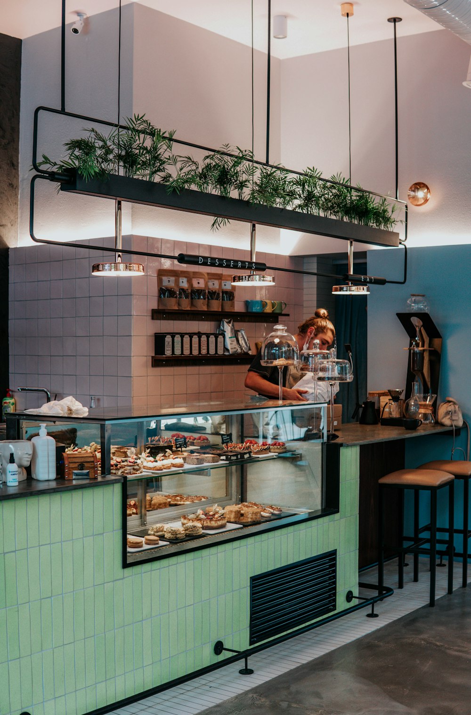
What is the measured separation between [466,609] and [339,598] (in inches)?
32.4

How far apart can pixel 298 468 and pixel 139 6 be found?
3.91 meters

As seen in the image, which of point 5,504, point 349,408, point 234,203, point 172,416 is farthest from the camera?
point 349,408

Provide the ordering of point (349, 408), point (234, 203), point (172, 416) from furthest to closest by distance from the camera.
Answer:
point (349, 408)
point (234, 203)
point (172, 416)

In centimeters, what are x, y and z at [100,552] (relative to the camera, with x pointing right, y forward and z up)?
(-56, 320, -81)

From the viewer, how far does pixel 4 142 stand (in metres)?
6.74

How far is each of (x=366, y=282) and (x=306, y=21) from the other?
233 cm

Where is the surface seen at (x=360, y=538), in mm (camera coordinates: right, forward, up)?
(900, 5512, -1306)

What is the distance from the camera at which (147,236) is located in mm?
6000

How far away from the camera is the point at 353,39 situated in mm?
6684

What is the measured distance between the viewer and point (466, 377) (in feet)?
20.3

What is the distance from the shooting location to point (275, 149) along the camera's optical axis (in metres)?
7.41

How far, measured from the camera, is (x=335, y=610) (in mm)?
4586

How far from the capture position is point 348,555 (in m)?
4.75

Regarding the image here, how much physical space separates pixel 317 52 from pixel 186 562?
5.30 metres

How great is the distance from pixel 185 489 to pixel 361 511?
6.74ft

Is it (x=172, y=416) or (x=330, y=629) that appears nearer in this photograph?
(x=172, y=416)

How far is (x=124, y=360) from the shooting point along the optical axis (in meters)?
5.92

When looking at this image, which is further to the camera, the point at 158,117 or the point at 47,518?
the point at 158,117

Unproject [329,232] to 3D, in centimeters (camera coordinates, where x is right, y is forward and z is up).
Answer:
(63, 509, 83)

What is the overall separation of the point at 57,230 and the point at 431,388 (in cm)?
339

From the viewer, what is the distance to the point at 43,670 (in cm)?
296
